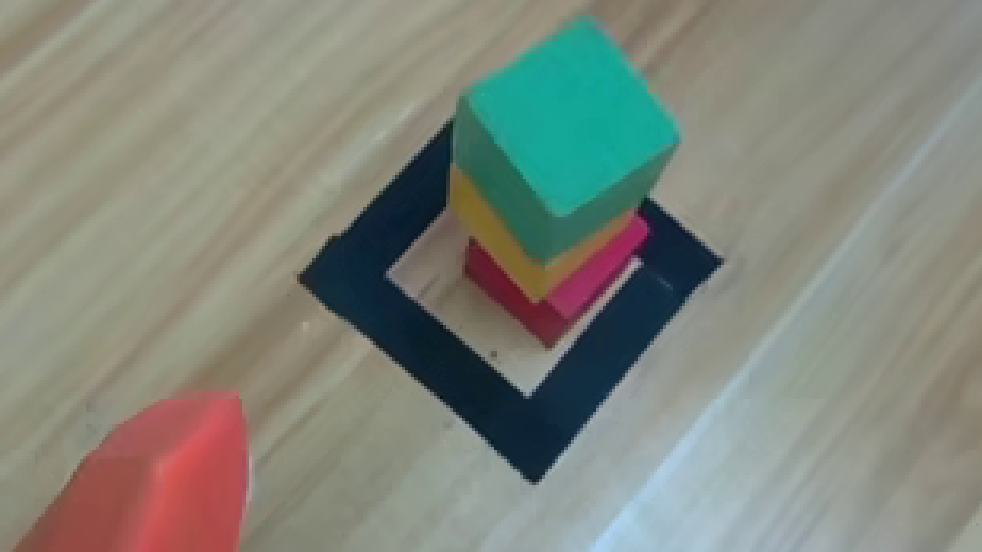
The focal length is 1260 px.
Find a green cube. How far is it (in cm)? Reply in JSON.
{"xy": [562, 138], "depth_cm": 30.9}
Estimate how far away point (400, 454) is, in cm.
40.3
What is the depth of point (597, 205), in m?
0.322
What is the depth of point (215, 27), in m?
0.429
